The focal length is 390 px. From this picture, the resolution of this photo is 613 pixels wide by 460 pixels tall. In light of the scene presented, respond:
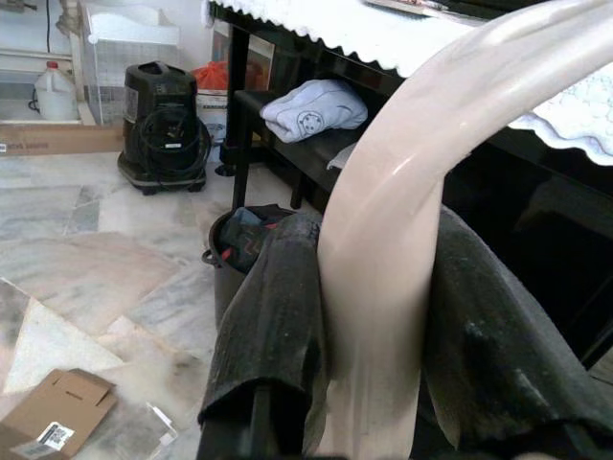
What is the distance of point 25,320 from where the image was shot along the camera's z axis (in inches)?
34.36

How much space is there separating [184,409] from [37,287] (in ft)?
1.636

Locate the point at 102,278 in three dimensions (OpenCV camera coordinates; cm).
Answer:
(-53.8, 14.3, 100.7)

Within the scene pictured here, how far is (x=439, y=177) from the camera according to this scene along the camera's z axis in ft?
0.194

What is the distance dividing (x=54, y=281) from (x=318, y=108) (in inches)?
30.97

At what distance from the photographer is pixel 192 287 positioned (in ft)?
3.423

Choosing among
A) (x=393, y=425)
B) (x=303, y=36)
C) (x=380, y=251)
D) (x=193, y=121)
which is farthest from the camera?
(x=193, y=121)

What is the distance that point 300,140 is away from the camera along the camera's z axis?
0.908 meters

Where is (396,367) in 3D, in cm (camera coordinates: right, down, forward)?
(1.6, 2.7, 7.2)

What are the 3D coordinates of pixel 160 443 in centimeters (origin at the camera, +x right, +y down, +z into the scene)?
(-27.7, 41.1, 72.1)

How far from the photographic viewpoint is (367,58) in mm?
820

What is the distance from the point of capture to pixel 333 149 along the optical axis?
87.2cm

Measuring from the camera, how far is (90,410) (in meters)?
0.732

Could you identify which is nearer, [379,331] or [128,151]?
[379,331]

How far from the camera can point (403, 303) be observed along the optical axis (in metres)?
0.066

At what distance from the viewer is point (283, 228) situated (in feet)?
0.264

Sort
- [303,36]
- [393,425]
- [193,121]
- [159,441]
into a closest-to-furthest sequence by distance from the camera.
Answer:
[393,425]
[159,441]
[303,36]
[193,121]

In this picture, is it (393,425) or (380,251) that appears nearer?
(380,251)

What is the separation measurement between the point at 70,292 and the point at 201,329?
0.340m

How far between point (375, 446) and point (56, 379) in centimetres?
90.0

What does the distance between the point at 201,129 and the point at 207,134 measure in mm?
35

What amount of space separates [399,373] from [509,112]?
5.0cm

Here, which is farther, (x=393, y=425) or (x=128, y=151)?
(x=128, y=151)
